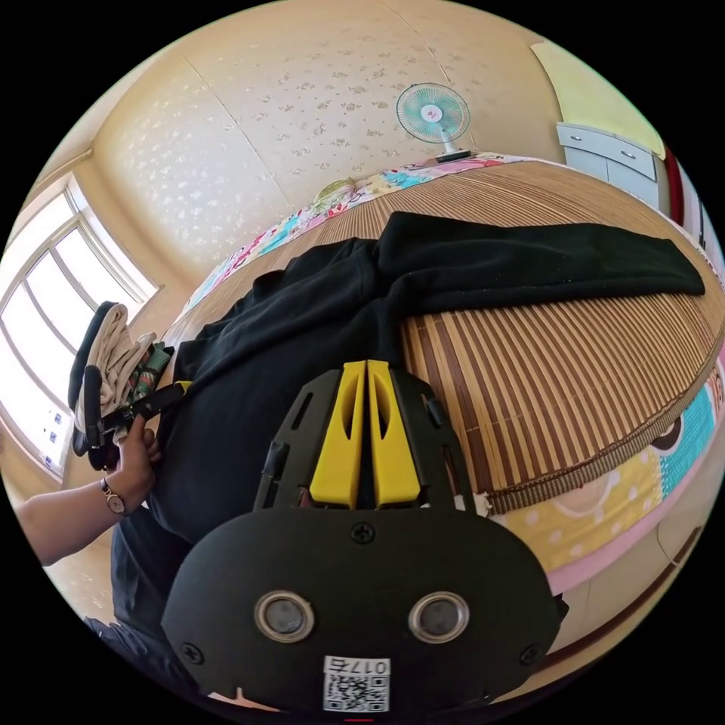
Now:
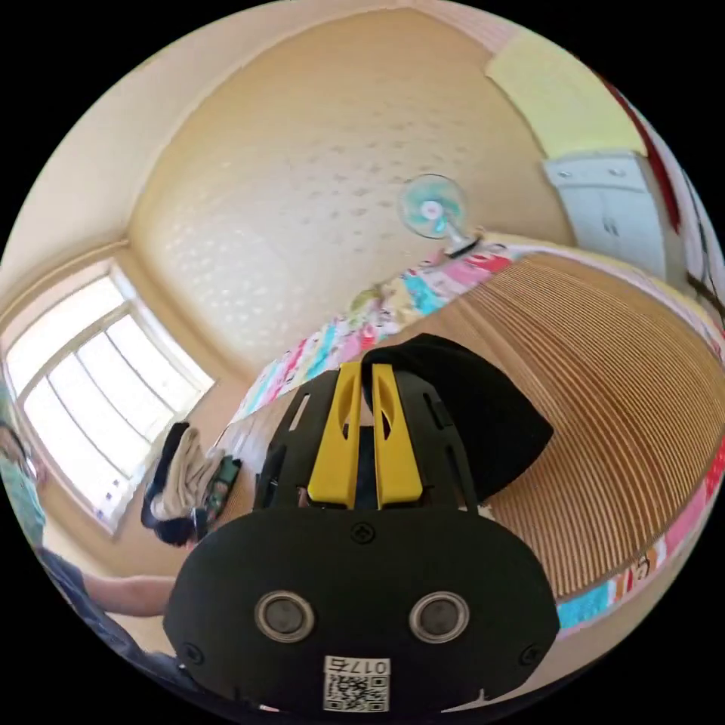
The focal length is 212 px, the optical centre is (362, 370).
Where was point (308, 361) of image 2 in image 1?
[263, 245]
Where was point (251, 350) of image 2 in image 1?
[202, 249]
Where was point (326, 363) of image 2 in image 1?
[283, 240]
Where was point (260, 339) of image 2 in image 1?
[213, 235]
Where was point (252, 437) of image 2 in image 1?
[190, 323]
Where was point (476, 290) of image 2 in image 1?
[469, 173]
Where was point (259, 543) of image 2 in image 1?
on the gripper
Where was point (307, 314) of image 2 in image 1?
[269, 206]
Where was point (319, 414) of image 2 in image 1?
on the gripper
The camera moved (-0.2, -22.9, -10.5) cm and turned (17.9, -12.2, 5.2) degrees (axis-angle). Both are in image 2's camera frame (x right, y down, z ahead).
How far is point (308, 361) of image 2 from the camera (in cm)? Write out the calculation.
Same point in image 1: (263, 245)
Lens distortion: too large to triangulate
Depth by eye: about 129.8 cm
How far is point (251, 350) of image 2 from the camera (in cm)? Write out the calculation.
Same point in image 1: (202, 249)
Lens distortion: too large to triangulate
Depth by eye: about 198.8 cm
